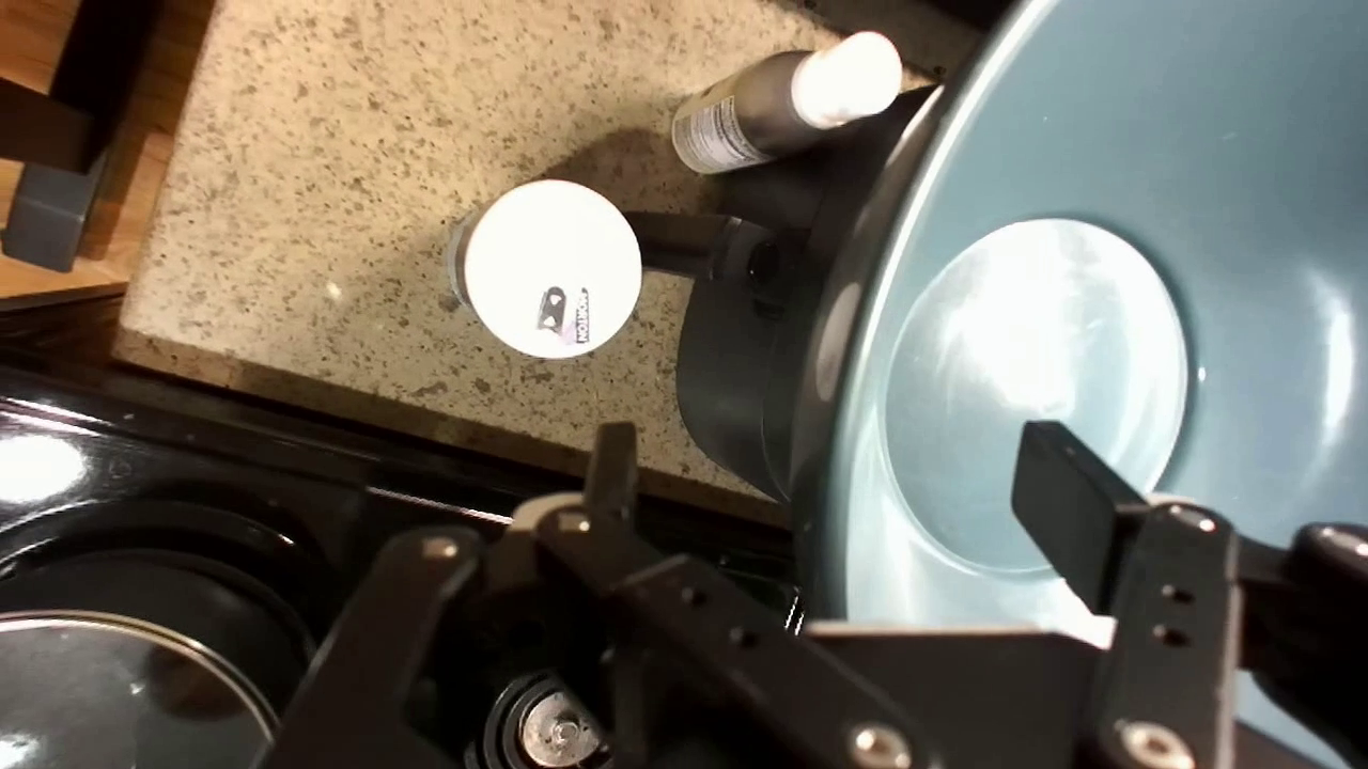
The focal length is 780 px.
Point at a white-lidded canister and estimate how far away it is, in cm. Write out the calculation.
Location: (543, 252)
Endpoints: (492, 203), (612, 334)
Size in pixels = sqrt((612 - 492)^2 + (334 - 203)^2) = 178 px
True size ≈ 8.4 cm
Distance = focal length * true size / size in pixels = 780 * 8.4 / 178 = 36.8 cm
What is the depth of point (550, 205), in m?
0.370
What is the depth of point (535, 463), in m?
0.528
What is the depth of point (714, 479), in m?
0.572
